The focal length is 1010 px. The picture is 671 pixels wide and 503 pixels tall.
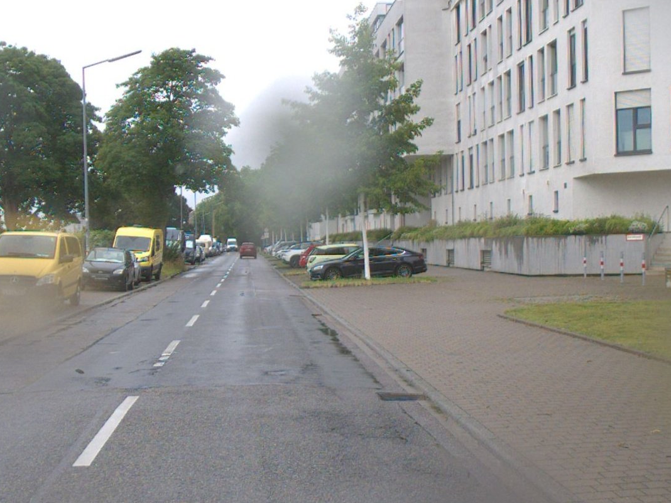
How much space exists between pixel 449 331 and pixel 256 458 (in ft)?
31.7

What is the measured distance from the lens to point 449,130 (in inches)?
2575

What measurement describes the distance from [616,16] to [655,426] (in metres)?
33.6

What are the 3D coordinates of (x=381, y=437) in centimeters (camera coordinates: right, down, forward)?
(36, 139, 800)

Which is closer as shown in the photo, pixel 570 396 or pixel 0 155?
pixel 570 396

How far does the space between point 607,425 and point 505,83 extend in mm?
46291

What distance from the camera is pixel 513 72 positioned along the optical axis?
50822 millimetres

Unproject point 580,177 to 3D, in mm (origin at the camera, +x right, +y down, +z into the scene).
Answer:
(9967, -2885, 42003)

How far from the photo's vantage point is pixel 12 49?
72870 millimetres

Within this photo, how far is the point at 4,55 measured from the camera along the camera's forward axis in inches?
2852

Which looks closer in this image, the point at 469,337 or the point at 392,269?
the point at 469,337

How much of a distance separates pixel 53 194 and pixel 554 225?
4681 cm

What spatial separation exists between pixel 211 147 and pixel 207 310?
41805 mm

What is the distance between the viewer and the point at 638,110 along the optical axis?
38.1m

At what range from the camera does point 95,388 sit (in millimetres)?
10180

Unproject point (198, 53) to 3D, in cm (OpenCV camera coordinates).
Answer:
(-863, -1182, 6313)

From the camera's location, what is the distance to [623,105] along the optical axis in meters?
39.1

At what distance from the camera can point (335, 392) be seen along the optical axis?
10.0m

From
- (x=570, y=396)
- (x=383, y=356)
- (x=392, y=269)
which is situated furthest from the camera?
(x=392, y=269)

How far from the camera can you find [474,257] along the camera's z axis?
46746 millimetres

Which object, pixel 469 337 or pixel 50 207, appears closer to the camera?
pixel 469 337

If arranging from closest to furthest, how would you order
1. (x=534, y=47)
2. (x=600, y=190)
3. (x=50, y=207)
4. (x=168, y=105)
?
(x=600, y=190) → (x=534, y=47) → (x=168, y=105) → (x=50, y=207)

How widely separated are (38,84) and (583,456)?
7102 centimetres
